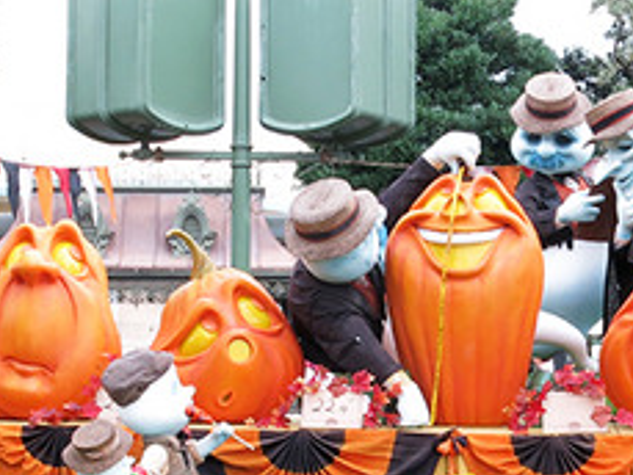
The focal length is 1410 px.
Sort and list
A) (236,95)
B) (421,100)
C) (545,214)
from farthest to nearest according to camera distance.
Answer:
(421,100)
(545,214)
(236,95)

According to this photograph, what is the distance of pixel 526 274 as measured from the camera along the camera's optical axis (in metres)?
7.05

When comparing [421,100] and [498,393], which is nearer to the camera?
[498,393]

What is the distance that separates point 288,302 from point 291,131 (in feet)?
3.36

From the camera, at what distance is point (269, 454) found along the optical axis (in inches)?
263

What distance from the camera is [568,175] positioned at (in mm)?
8270

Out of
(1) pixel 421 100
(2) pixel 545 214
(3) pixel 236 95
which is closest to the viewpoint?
(3) pixel 236 95

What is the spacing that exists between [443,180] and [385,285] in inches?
25.1

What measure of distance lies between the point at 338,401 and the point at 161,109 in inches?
66.4

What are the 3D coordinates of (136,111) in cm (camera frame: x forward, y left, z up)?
(694, 88, 62)

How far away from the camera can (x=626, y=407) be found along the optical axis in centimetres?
696

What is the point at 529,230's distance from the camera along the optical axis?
7163 mm

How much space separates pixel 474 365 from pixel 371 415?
23.3 inches

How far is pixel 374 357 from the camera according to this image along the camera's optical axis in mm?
7180

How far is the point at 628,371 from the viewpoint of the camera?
6.88 meters

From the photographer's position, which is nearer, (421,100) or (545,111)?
(545,111)

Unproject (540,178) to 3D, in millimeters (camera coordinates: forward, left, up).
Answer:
(8369, -1326, 350)

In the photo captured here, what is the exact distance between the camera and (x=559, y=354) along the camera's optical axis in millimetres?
8614

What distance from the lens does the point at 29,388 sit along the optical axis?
7022mm

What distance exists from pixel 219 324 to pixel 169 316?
39 centimetres

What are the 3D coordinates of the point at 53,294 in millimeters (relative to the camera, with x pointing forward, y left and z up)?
(7044, 1321, -286)

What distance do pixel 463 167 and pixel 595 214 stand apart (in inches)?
32.7
